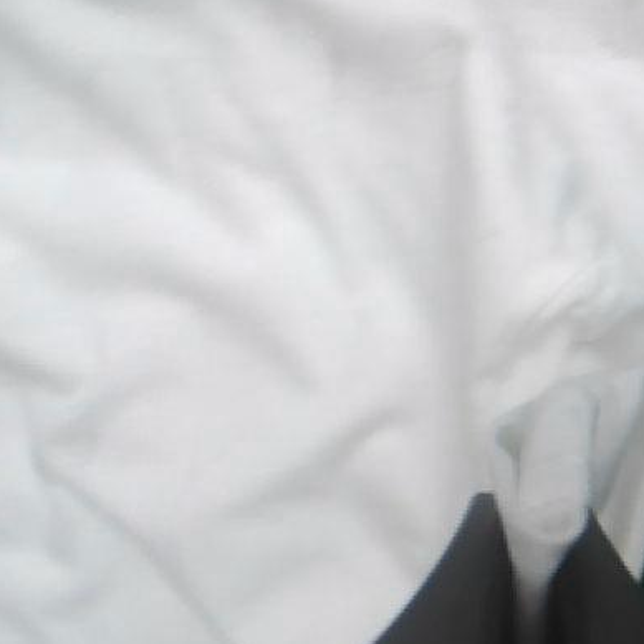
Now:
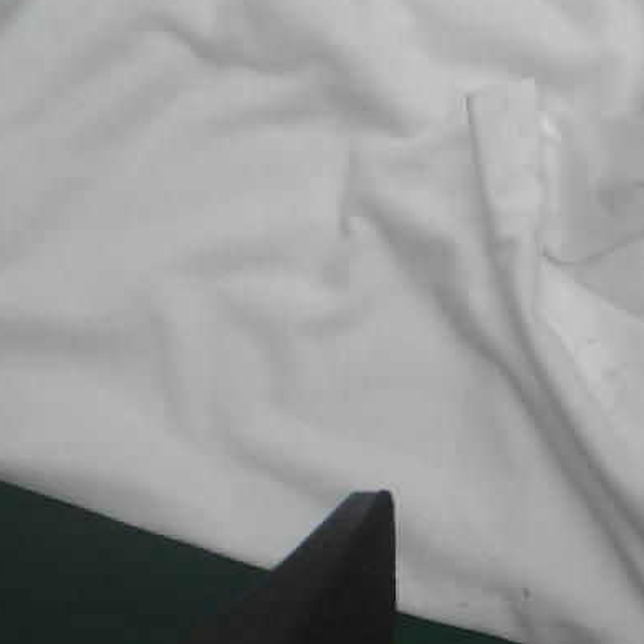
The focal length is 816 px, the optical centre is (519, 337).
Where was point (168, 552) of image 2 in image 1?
out of view
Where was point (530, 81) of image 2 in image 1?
[191, 302]
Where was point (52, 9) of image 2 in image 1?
out of view
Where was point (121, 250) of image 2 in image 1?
out of view
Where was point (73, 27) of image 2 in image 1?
out of view
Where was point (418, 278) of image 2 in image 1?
[141, 552]
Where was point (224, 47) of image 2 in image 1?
out of view
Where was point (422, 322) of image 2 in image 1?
[163, 599]
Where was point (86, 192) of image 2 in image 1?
out of view
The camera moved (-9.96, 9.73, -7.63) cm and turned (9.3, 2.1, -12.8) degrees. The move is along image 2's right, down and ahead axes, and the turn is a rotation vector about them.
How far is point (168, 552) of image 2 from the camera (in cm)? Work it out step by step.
Same point in image 1: out of view, so can't triangulate
Estimated depth ≈ 33.0 cm
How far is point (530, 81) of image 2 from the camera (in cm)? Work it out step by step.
Same point in image 1: (191, 302)
Lens distortion: small
Corrected for the turn = (191, 302) rotated by (-9.3, -2.1, 12.8) degrees = (158, 358)
Parallax in x = 158 - 530 = -372 px
Pixels from centre = 158 - 519 = -361 px
Depth = (focal length · move right - pixels from centre · move ahead) / parallax = (816 · (-9.96) - (-361) · (-7.63)) / (-372) = (-8127.36 - 2754.43) / (-372) = -10881.79 / (-372) = 29.3 cm
